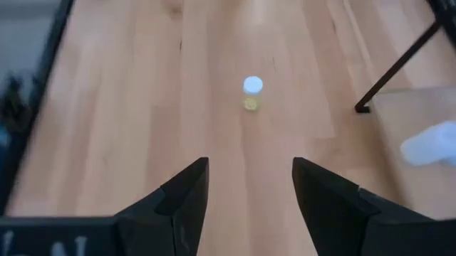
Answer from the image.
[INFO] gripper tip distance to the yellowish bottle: 22 cm.
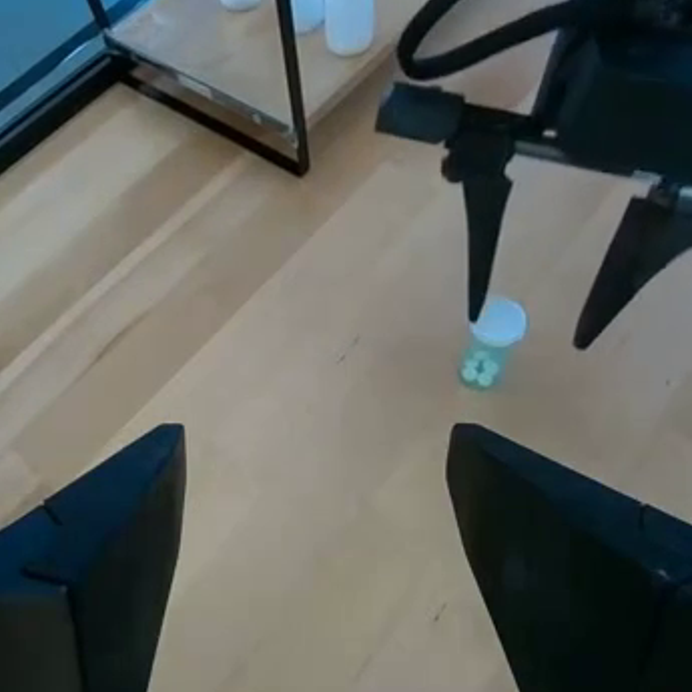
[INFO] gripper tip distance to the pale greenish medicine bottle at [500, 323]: 25 cm.
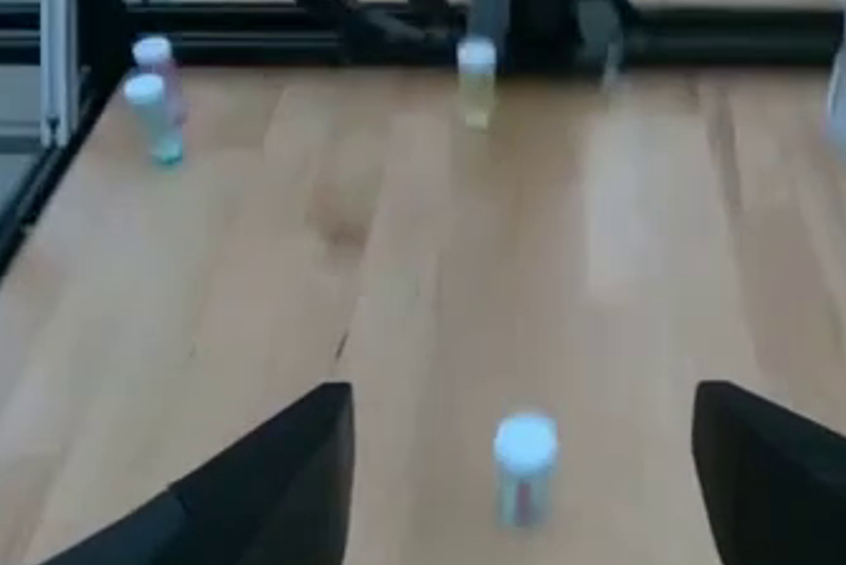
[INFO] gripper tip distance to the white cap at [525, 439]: 26 cm.
